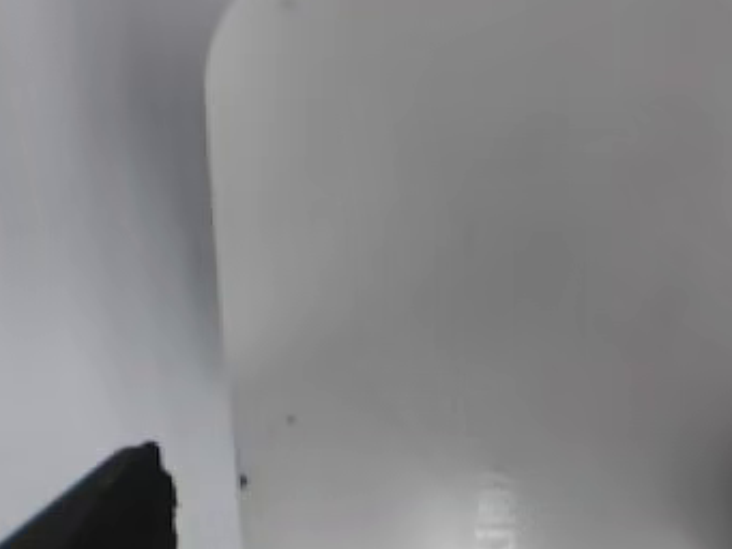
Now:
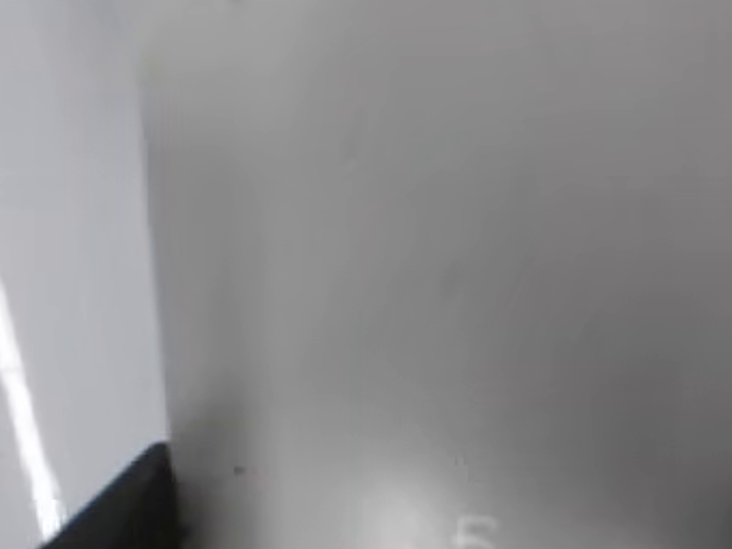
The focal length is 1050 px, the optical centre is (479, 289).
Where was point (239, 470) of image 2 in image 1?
moved
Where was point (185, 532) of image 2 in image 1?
on the gripper
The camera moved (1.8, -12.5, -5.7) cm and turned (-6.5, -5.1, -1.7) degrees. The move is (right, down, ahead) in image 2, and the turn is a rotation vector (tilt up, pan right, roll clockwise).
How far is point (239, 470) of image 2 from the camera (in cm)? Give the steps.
Same point in image 1: it moved, so can't triangulate
Estimated depth ≈ 11.0 cm
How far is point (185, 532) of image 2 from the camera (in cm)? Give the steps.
Same point in image 1: it moves with the camera, so can't triangulate
Estimated depth ≈ 10.7 cm
